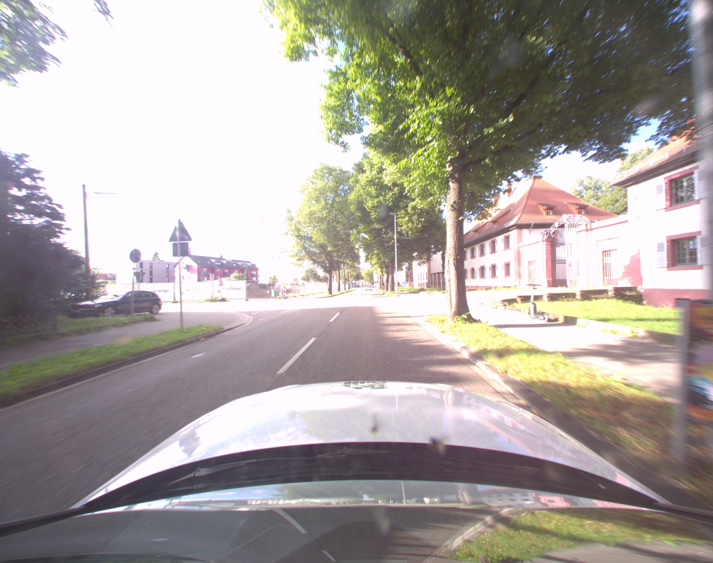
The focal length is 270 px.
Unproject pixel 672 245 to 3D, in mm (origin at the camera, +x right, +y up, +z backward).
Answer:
(15637, 1725, -13402)

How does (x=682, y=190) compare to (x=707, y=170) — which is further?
(x=682, y=190)

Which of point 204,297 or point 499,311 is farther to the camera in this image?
point 204,297

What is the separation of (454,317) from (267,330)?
6042 mm

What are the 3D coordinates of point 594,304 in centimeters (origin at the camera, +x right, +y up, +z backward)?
(1128, -119, -1291)

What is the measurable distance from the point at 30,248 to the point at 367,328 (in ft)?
32.4

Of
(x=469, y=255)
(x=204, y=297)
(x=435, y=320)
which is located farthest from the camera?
(x=469, y=255)

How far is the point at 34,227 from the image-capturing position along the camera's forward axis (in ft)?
26.2

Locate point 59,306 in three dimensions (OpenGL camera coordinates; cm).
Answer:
(-1326, -113, -1172)

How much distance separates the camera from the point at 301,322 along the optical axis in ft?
34.8

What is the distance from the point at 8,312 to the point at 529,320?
16.6 meters

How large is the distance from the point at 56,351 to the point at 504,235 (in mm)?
33719

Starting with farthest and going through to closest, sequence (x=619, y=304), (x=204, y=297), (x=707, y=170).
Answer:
1. (x=204, y=297)
2. (x=619, y=304)
3. (x=707, y=170)

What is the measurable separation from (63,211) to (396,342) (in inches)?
574

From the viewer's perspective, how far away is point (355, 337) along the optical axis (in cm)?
736

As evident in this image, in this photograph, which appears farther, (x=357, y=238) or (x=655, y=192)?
(x=357, y=238)

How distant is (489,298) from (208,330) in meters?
16.1

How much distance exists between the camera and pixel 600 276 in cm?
1787

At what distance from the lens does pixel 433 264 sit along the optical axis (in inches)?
2659

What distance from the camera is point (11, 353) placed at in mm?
6131

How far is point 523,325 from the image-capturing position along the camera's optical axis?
318 inches

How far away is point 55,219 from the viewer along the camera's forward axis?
10801mm

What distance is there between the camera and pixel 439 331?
7.35m
